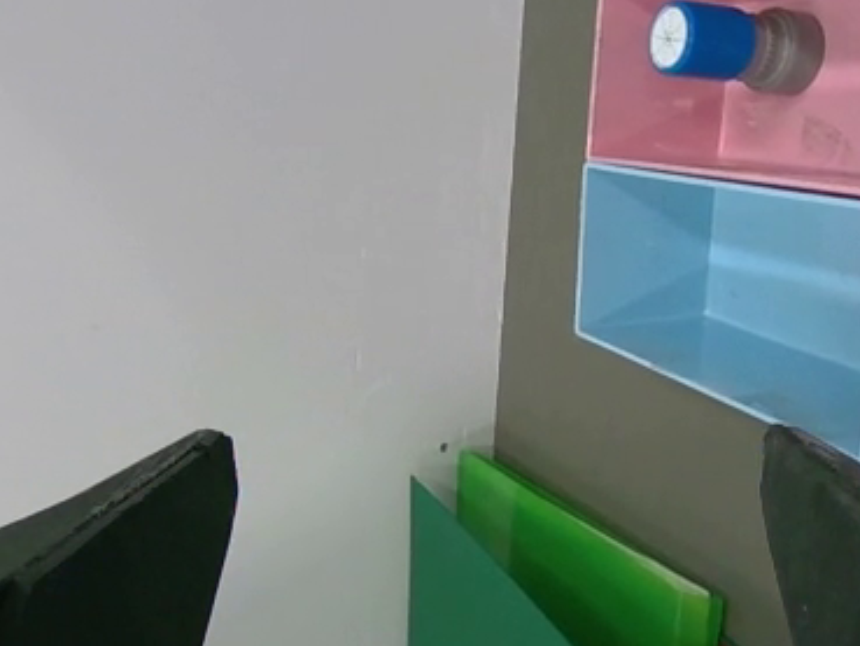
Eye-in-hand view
From the hand's current position, the light blue bin near [830, 316] is to the right.
Seen from the camera, the light blue bin near [830, 316] lies at a depth of 355 mm.
